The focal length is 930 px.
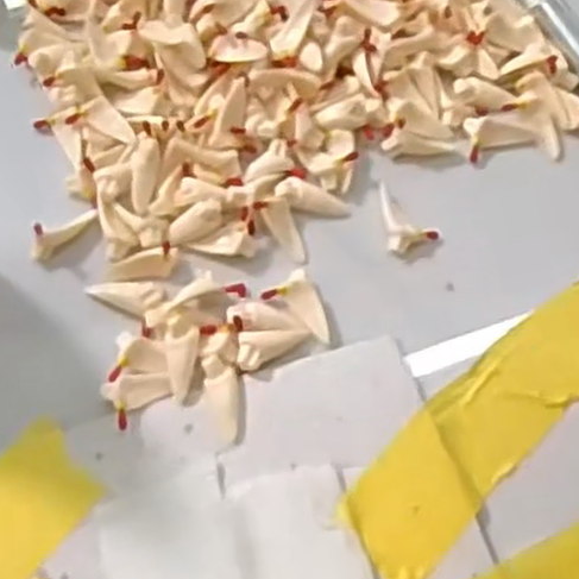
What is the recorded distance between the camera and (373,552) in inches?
6.91

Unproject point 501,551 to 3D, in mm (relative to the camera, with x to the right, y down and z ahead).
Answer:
(39, 48, 182)

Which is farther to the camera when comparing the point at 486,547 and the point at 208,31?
the point at 208,31

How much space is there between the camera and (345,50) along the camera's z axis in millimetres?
213

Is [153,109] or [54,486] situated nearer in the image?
[54,486]

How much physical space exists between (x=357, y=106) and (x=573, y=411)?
0.255ft

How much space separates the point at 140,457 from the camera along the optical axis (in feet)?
0.58

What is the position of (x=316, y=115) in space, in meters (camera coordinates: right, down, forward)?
(0.006, -0.039, 0.208)

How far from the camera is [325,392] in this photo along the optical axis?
0.617 ft

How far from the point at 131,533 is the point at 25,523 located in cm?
2.0

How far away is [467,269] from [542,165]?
0.03 meters

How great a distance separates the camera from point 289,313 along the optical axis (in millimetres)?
194

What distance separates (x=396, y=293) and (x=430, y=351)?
0.01 meters

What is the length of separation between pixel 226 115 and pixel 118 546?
0.09 meters

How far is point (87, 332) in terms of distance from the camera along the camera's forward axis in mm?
188

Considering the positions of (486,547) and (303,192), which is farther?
(303,192)

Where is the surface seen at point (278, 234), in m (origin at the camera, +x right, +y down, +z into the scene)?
(-0.002, -0.012, 0.199)

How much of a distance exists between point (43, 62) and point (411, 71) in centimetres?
8.5

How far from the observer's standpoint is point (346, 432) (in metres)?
0.18

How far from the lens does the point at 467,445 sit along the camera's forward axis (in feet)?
0.62

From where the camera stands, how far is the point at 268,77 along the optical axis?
207 millimetres
